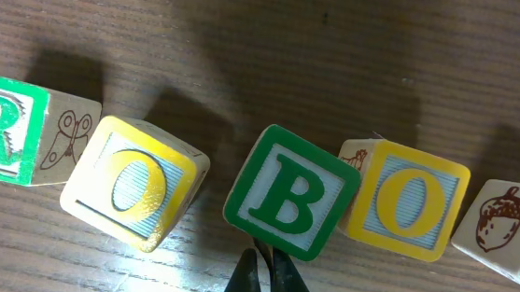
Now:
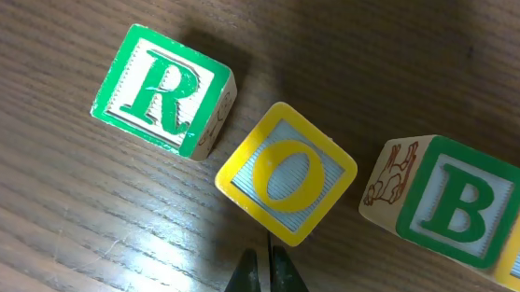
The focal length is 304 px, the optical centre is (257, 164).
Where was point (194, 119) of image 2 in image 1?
[25, 146]
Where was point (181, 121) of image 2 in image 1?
[15, 150]
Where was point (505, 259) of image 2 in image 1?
[359, 223]
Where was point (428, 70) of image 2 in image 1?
[287, 45]
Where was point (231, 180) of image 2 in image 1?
[76, 199]
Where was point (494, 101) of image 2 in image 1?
[360, 63]
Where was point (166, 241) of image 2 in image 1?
[67, 262]
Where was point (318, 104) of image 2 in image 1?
[185, 101]
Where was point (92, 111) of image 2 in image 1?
out of view
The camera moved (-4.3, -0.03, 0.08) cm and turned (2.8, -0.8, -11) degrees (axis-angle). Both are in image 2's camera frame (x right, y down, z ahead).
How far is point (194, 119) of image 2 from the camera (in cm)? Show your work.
Match in image 1: (25, 146)
Lens distortion: small
Without the rotation = (25, 146) rotated by (-2.8, 0.8, 11) degrees = (39, 118)
Disparity in x = 39 − 194 = -155 px
Pixels from centre = 39 − 257 = -218 px
Depth = (focal length × move right − pixels from centre × move ahead) / disparity = (304 × (-4.3) − (-218) × 0.08) / (-155) = (-1307.2 − (-17.44)) / (-155) = -1289.76 / (-155) = 8.3 cm
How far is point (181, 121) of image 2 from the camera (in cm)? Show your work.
Match in image 1: (15, 150)
Lens distortion: small
Without the rotation = (15, 150) rotated by (-2.8, 0.8, 11) degrees = (29, 120)
Disparity in x = 29 − 181 = -152 px
Pixels from centre = 29 − 257 = -228 px
Depth = (focal length × move right − pixels from centre × move ahead) / disparity = (304 × (-4.3) − (-228) × 0.08) / (-152) = (-1307.2 − (-18.24)) / (-152) = -1288.96 / (-152) = 8.5 cm
